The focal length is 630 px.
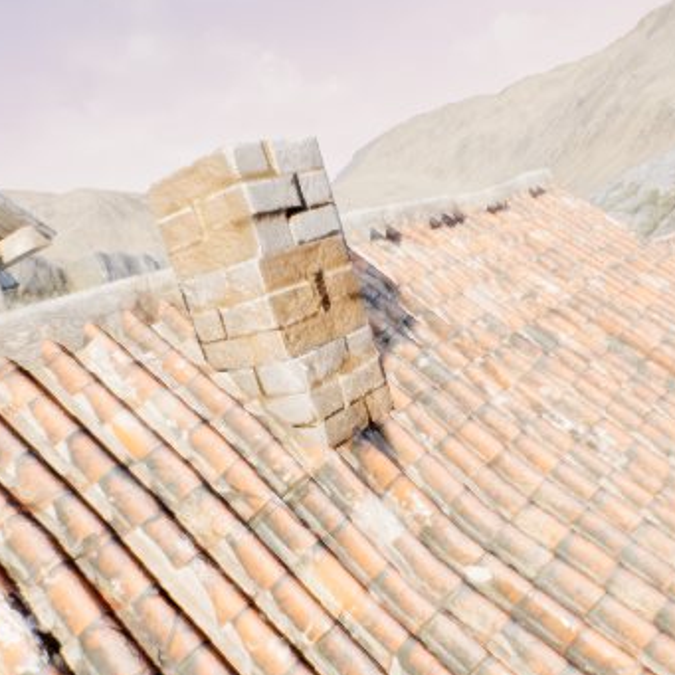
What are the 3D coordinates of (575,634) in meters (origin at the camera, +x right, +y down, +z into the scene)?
(0.84, 1.05, 2.14)

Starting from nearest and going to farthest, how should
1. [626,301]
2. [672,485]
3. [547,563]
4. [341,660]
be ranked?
1. [341,660]
2. [547,563]
3. [672,485]
4. [626,301]

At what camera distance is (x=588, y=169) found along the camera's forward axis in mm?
79854

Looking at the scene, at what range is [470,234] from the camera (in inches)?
186

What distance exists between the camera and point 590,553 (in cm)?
248

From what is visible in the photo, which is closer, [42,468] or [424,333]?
[42,468]

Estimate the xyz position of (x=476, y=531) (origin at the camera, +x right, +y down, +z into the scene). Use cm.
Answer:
(55, 77, 243)

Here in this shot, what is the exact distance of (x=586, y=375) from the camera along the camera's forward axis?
367 cm

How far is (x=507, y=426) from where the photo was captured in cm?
298

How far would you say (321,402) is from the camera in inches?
98.0

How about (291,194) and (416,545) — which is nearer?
(416,545)

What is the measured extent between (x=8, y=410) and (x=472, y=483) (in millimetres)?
1812

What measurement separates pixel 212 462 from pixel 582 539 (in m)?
1.52

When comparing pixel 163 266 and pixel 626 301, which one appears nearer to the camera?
pixel 626 301

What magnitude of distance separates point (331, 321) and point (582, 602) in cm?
146

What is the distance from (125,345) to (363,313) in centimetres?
101

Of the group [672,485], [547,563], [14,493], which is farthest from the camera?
[672,485]

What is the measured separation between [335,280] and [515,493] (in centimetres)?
117

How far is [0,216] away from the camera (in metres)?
7.56

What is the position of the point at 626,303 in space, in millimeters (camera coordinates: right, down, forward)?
(2166, -236, 4718)

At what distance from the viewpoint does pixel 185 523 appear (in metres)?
2.07

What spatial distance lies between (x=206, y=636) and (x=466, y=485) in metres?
1.23

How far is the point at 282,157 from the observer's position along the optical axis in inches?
99.3
